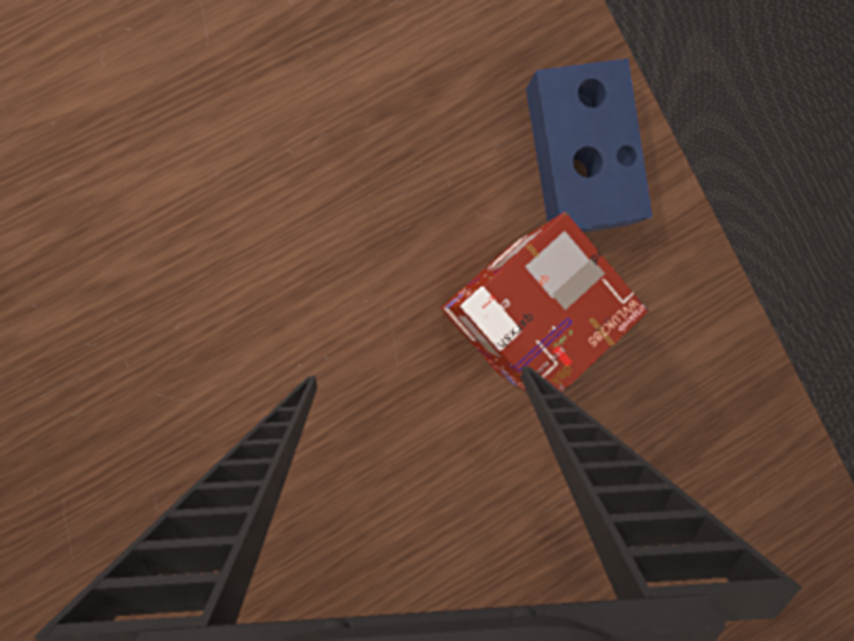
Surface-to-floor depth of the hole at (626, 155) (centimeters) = 0.7
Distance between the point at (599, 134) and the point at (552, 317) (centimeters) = 16.8
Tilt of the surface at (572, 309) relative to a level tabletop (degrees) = 0
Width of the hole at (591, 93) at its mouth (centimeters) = 2.2
